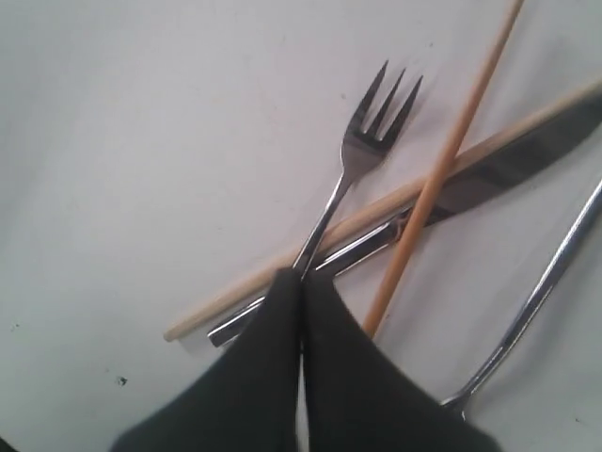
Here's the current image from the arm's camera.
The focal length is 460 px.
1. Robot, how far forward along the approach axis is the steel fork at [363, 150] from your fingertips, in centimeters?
Around 12.1cm forward.
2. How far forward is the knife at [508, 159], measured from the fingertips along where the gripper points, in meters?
0.110m along the approach axis.
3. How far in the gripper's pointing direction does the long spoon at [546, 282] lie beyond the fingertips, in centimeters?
The long spoon at [546, 282] is 9.0cm ahead.
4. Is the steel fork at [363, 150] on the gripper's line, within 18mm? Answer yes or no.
no
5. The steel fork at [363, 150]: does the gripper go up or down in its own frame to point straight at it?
Shift up.
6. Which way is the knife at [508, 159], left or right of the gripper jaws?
Pretty sure it's right.
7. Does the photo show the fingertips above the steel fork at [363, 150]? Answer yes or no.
No.
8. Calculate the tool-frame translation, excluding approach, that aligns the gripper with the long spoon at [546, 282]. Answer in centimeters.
You'd move 11.7cm right and 3.5cm down.
